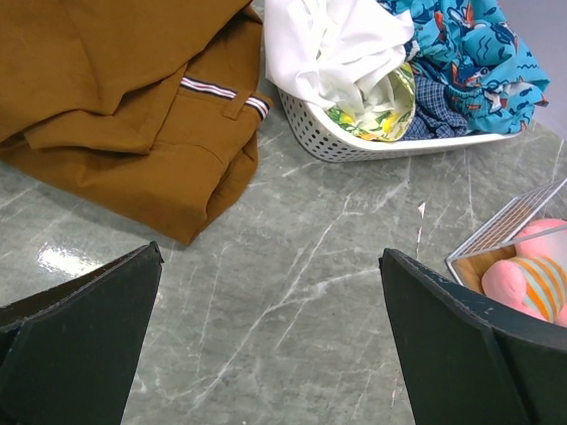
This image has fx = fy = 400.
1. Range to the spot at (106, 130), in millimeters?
302 millimeters
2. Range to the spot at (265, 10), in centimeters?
39.4 centimeters
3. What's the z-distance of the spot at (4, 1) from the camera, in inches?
11.7 inches
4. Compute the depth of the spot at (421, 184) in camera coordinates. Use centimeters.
52.7 centimeters
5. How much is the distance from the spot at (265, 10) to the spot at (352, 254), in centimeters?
27.5 centimeters
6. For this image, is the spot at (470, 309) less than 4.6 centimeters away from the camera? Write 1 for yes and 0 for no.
0
